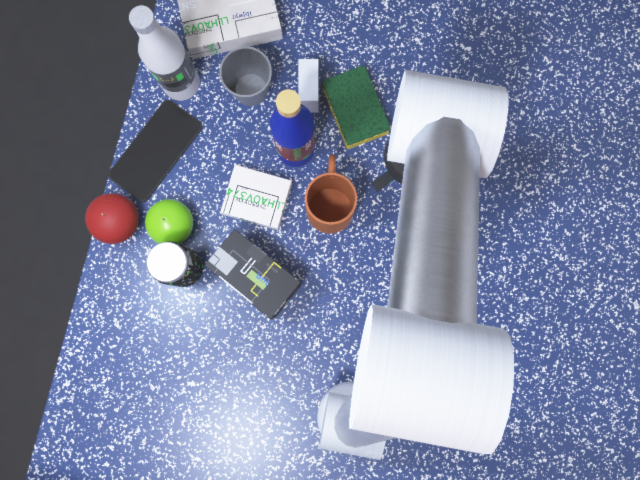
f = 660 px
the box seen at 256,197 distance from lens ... 994 mm
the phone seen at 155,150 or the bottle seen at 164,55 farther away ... the phone
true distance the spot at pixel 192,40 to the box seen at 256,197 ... 261 mm
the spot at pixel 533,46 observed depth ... 1046 mm
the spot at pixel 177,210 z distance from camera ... 960 mm
